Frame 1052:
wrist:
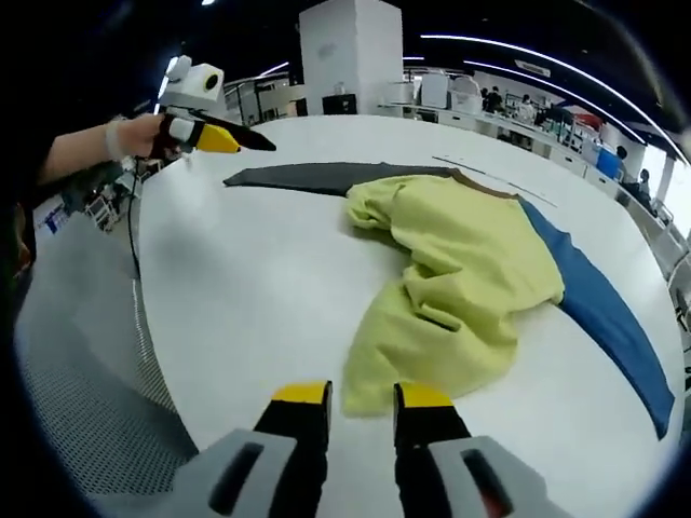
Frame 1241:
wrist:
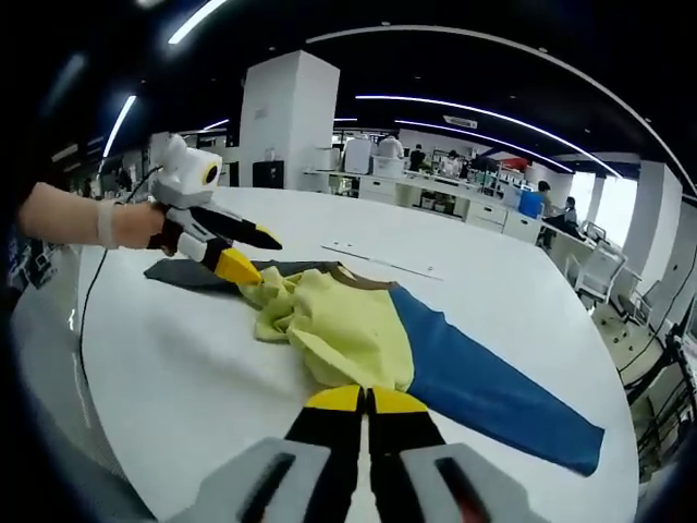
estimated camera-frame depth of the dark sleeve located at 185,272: 38.1 centimetres.
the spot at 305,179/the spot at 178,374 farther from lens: The spot at 305,179.
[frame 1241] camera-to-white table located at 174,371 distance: 19.8 centimetres.
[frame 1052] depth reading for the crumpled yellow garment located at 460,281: 12.6 centimetres.
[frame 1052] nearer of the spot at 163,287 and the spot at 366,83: The spot at 163,287.
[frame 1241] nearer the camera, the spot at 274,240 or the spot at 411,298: The spot at 274,240.
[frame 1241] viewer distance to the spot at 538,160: 412.8 centimetres.
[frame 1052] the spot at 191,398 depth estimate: 12.0 centimetres.
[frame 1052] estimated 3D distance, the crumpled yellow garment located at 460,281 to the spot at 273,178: 38.2 centimetres.
